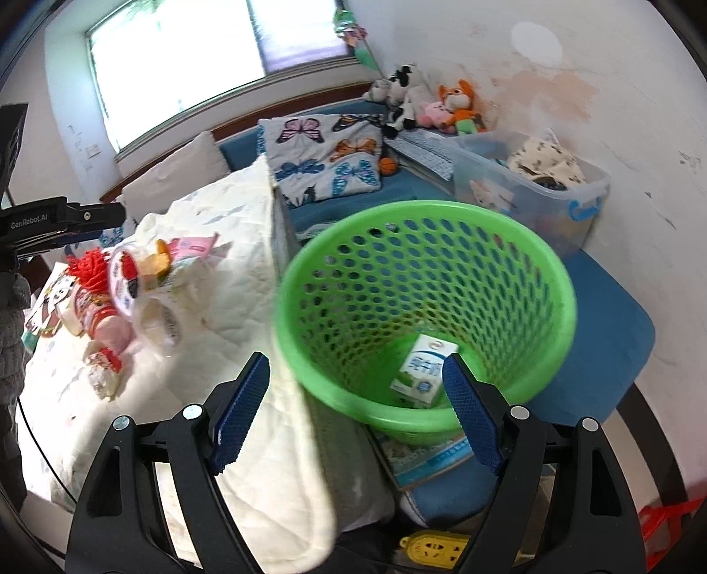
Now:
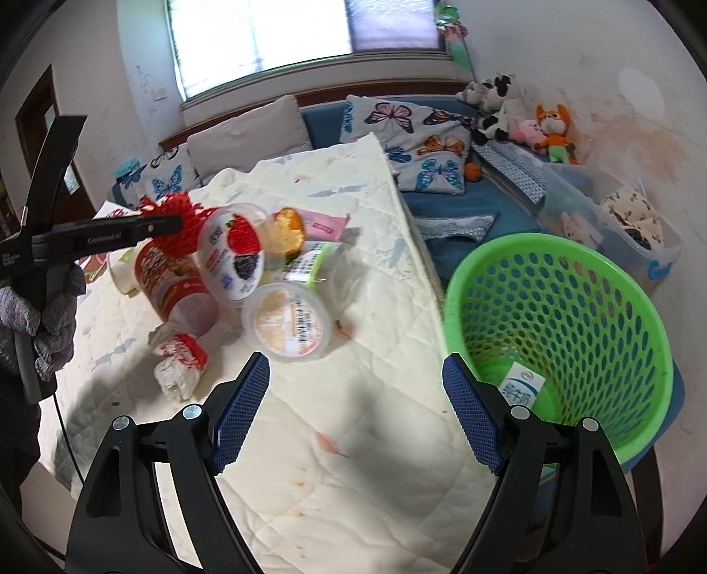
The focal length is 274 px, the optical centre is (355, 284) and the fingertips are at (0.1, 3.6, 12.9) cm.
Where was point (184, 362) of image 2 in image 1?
[102, 365]
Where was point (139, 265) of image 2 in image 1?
[75, 305]
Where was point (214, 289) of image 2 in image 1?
[122, 311]
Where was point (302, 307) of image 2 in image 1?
[168, 310]
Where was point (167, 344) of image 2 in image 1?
[92, 355]
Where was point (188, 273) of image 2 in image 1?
[105, 303]
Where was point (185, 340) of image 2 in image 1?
[104, 351]
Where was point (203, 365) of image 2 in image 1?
[119, 369]
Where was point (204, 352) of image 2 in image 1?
[119, 359]
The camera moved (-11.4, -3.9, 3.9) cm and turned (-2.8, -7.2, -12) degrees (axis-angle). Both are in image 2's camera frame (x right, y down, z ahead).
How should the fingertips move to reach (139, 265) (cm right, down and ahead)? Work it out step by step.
Match in image 1: (75, 305)
Lens distortion: too large to triangulate
Depth ≈ 22.2 cm
Right of the camera ≈ -23.0 cm
Down from the camera ≈ -2.1 cm
Offset = (right, down, depth) - fingertips = (-23.0, -2.1, 22.2) - (0.1, 3.6, 12.9) = (-23.1, -5.7, 9.3) cm
Between the fingers? no
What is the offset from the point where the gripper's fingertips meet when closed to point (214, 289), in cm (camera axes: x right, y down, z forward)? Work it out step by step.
Match in image 1: (122, 311)
Lens distortion: too large to triangulate
Depth ≈ 22.5 cm
Right of the camera ≈ -12.9 cm
Down from the camera ≈ 0.5 cm
Offset = (right, down, depth) - fingertips = (-12.9, 0.5, 22.5) - (0.1, 3.6, 12.9) = (-13.0, -3.1, 9.6) cm
Between the fingers? no
